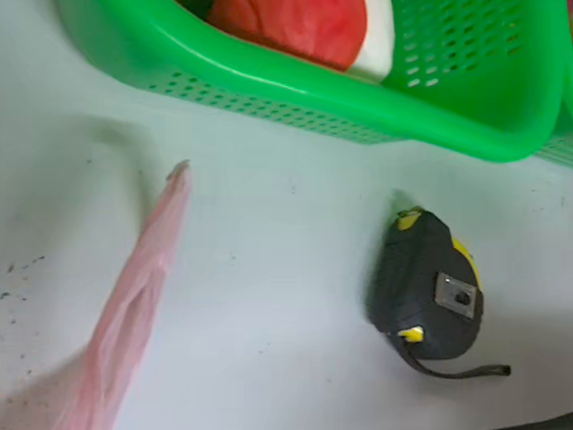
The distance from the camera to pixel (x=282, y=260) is 11.3 inches.
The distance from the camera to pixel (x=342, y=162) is 12.8 inches.
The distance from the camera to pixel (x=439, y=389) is 13.4 inches.
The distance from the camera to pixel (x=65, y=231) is 8.9 inches.
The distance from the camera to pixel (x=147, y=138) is 10.1 inches.
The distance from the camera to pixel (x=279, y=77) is 7.1 inches.
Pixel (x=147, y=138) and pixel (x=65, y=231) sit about 2.2 inches from each other.
